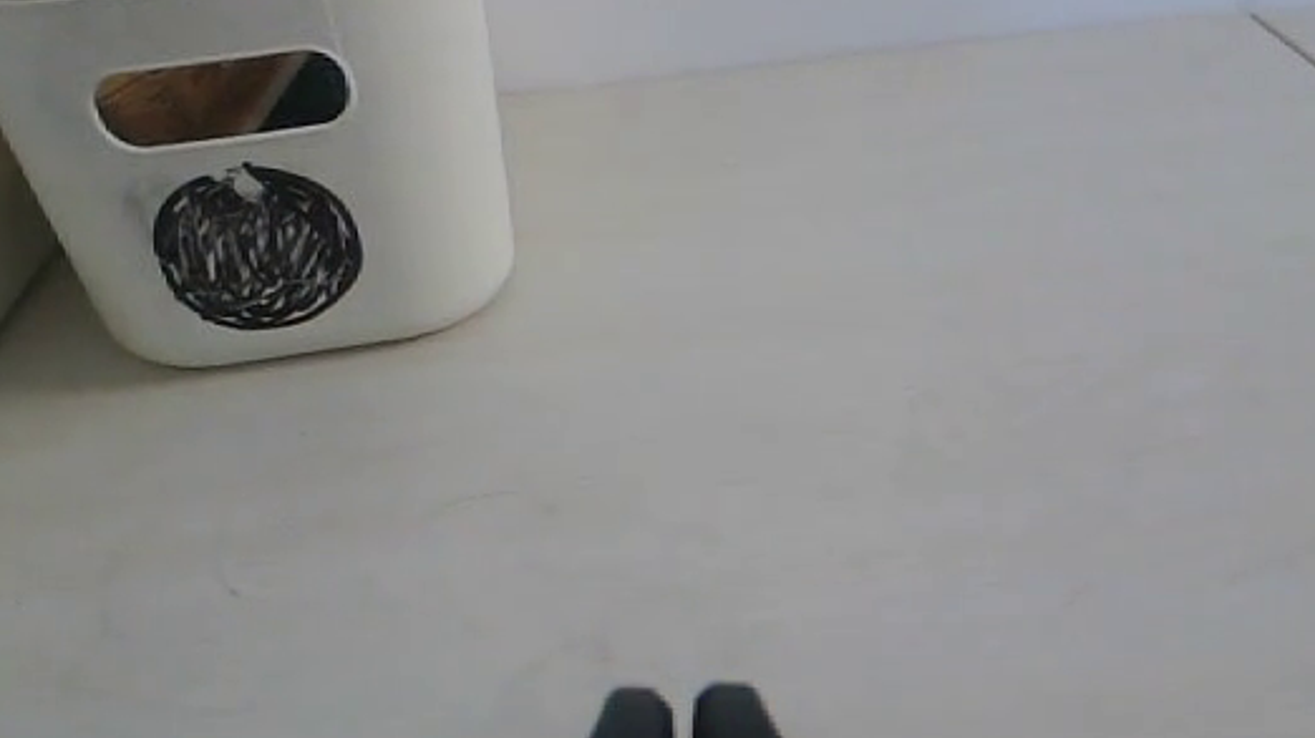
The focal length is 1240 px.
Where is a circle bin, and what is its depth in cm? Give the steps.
Pixel: (421, 170)
Opposite edges: (7, 140), (492, 84)
Size in the image = sqrt((492 - 7)^2 + (140 - 84)^2) = 488 px
True size ≈ 15.8 cm
Depth = focal length * true size / size in the image = 1240 * 15.8 / 488 = 40.1 cm
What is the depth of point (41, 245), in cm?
53.4
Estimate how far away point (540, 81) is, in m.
0.66
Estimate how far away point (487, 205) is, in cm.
46.6
